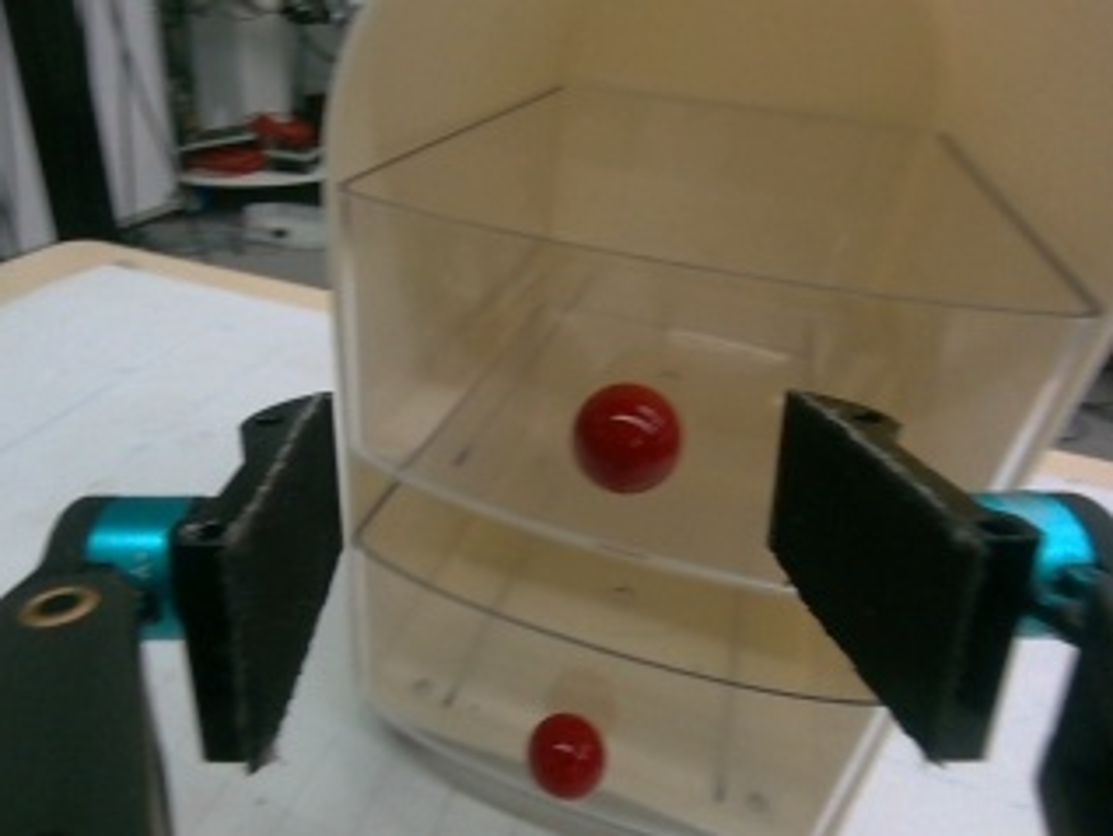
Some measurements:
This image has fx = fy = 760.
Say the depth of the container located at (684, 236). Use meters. 0.263 m
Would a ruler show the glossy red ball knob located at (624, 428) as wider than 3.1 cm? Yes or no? no
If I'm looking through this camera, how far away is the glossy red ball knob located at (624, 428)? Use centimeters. 11.5 cm
